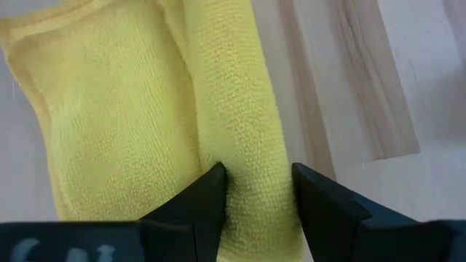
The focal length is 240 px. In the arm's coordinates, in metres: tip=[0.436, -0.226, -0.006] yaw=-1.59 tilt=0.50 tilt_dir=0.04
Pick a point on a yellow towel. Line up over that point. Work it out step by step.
Yellow towel: at (145, 124)
Going straight down, the gripper lands at: (256, 174)
Offset right in the picture ≈ -0.055 m
Offset up in the picture ≈ 0.025 m
Picture right, in the arm's axes = (cos(yaw), sin(yaw)) = (cos(-1.59), sin(-1.59)) = (-0.019, -1.000)
Picture up, in the arm's axes = (-sin(yaw), cos(yaw)) = (1.000, -0.019)
Move = offset right × picture right + offset up × picture up = -0.055 × (-0.019, -1.000) + 0.025 × (1.000, -0.019) = (0.026, 0.055) m
Goal = tip + move = (0.436, -0.226) + (0.026, 0.055) = (0.462, -0.171) m
Length of the move = √(0.026² + 0.055²) = 0.061 m
Lined up to begin with (within 0.02 m)? 0.061 ≥ 0.02, so no
